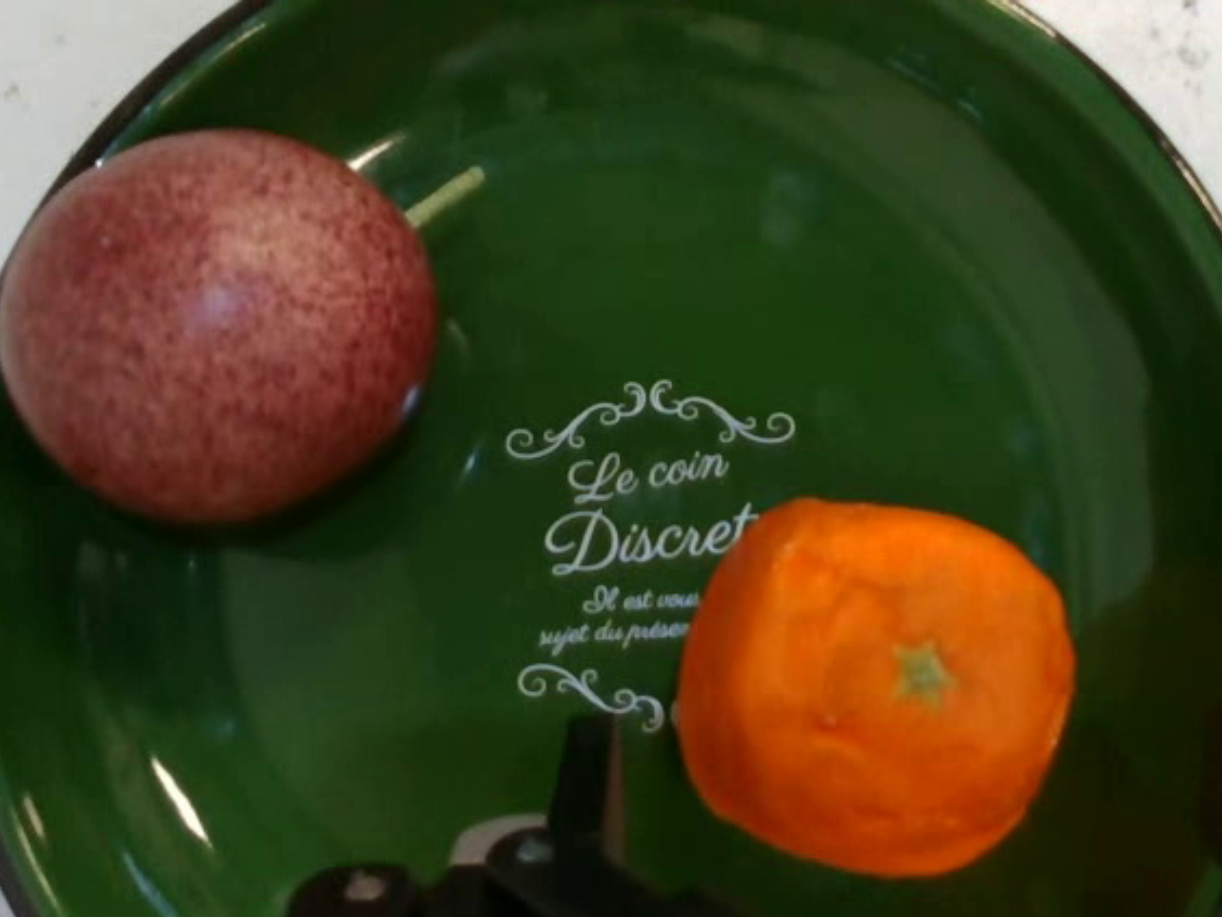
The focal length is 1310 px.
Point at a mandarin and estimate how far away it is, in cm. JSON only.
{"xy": [880, 683], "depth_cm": 19.3}
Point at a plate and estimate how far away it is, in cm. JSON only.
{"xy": [945, 285], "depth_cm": 24.9}
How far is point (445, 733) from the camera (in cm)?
23.9
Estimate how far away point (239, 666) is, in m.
0.239
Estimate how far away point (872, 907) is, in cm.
23.3
